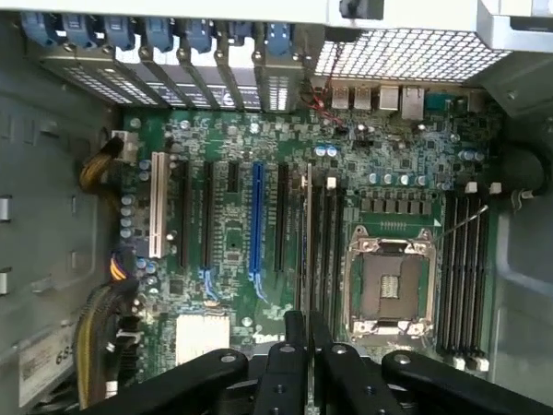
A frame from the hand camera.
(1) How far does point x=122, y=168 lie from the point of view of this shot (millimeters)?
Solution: Roughly 305 mm.
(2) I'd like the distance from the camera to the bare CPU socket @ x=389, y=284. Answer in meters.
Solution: 0.31 m or so.
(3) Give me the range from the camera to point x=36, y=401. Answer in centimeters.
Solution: Close to 22 cm.
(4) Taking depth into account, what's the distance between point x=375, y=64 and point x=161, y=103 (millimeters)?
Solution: Roughly 166 mm in a straight line.
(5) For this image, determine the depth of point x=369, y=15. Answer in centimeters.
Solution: That's 16 cm.
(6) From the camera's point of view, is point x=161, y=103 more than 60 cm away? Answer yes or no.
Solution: No.
